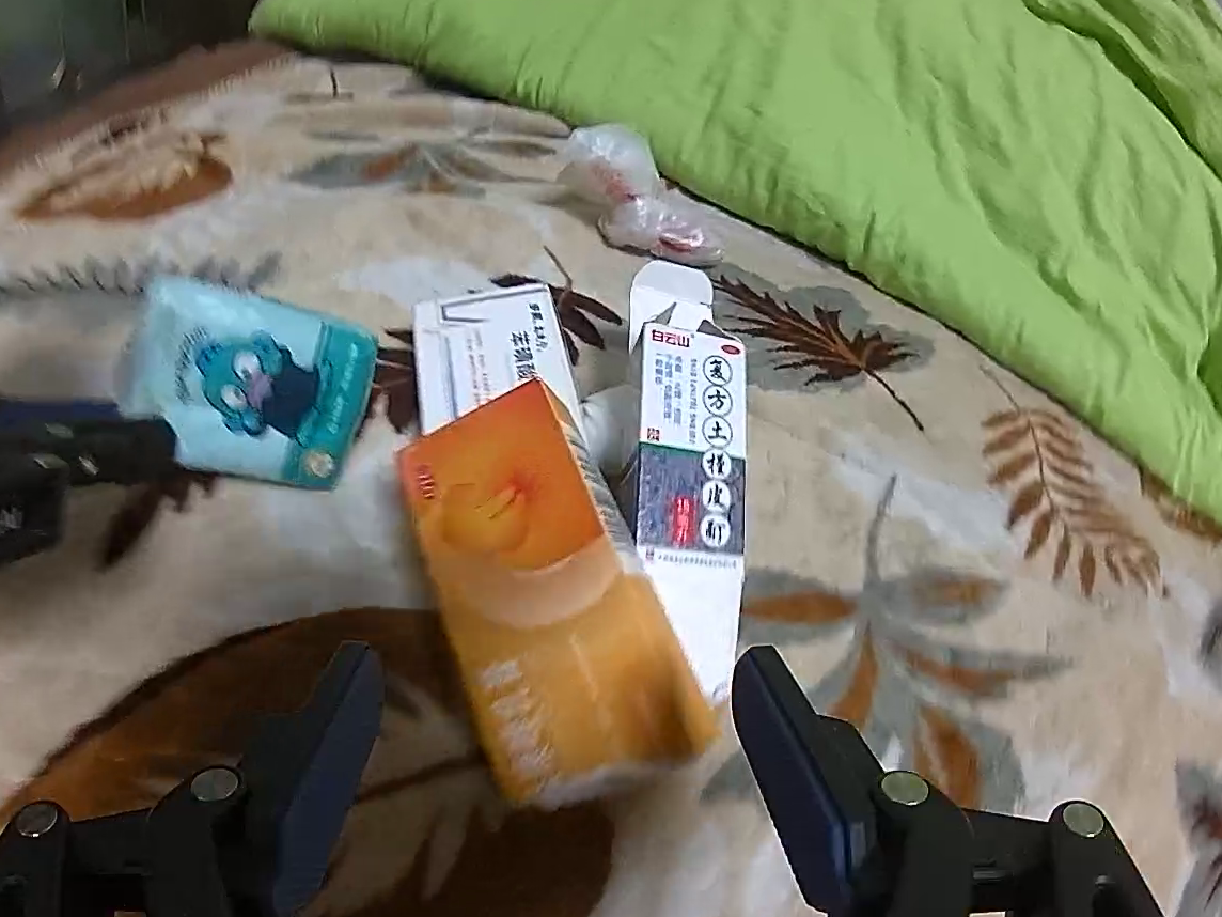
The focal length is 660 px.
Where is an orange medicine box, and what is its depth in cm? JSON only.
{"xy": [582, 692], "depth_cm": 14.6}
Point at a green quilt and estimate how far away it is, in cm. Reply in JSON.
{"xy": [969, 94], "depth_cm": 35.3}
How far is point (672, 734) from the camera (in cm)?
14.0
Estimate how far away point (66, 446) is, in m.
0.123
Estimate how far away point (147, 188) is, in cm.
31.4
